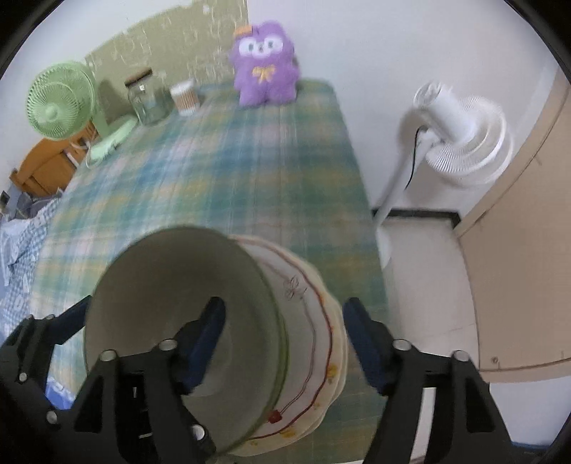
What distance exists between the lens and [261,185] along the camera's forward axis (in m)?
0.292

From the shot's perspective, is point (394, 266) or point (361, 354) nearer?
point (361, 354)

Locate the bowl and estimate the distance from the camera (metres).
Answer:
(171, 285), 0.128 metres

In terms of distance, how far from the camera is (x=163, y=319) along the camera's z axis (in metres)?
0.128

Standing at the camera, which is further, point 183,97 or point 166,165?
point 183,97

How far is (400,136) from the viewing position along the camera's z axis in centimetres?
61.0

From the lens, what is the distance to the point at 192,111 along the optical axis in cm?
40.9

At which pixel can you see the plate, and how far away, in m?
(314, 321), 0.162 m

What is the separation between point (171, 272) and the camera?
0.413ft

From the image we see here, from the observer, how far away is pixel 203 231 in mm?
117

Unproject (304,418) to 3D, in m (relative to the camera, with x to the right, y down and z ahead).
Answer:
(0.016, 0.135, 0.131)

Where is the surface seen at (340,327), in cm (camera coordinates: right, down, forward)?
(4.3, 6.4, 15.8)

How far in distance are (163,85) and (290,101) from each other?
38.6 centimetres

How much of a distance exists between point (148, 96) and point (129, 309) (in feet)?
1.596

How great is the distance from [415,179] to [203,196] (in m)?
0.889

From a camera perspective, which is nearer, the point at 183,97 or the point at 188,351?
the point at 188,351

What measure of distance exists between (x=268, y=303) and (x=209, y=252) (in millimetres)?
48

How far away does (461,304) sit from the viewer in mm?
852

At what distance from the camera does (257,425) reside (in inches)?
2.64
